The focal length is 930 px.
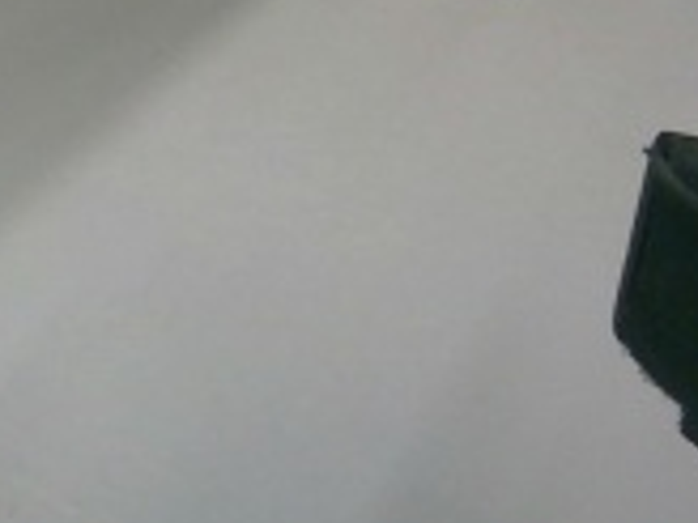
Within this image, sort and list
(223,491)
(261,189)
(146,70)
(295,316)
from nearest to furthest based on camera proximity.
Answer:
1. (223,491)
2. (295,316)
3. (261,189)
4. (146,70)

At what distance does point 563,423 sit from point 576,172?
0.222 ft

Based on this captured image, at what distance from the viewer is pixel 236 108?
0.767ft

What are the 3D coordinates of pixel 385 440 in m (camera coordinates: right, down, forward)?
(0.005, 0.031, 0.167)

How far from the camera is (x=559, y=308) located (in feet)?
0.619

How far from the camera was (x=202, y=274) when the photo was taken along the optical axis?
0.636 feet

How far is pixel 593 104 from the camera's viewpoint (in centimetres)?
23.4

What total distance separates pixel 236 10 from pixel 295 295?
11.3 centimetres

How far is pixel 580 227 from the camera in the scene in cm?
20.4

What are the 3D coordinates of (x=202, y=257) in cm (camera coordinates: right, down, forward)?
(-3.2, -0.1, 19.7)

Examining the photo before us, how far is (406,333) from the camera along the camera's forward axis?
18.3 cm

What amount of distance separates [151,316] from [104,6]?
0.126 metres

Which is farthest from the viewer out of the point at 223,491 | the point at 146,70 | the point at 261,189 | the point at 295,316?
the point at 146,70

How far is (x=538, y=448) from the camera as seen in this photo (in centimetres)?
16.7

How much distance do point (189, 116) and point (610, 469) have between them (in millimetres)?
127

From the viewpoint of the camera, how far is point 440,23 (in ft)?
0.852

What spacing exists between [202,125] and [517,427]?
0.108 m

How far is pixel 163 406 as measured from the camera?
0.170m

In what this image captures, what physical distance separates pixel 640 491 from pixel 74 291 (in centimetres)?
11.1

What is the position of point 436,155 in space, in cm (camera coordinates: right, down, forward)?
(1.9, -2.5, 22.0)

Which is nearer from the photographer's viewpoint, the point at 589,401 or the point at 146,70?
the point at 589,401
